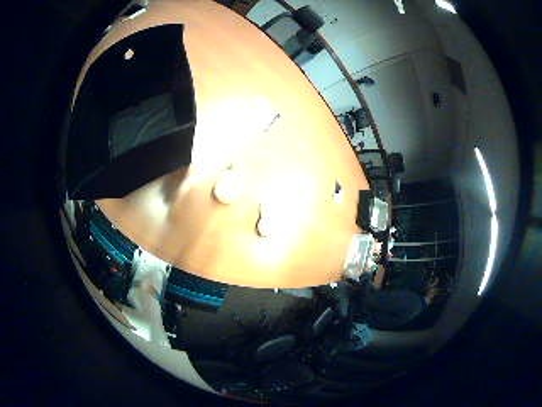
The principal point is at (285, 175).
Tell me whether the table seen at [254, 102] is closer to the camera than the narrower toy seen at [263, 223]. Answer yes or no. no
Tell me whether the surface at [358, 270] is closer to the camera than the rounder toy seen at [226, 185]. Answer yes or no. no
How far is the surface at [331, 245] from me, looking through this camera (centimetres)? 81.5 cm
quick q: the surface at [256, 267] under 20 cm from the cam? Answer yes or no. no
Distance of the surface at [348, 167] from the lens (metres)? 1.170 m
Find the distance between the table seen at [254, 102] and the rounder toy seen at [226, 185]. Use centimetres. 41.6 cm
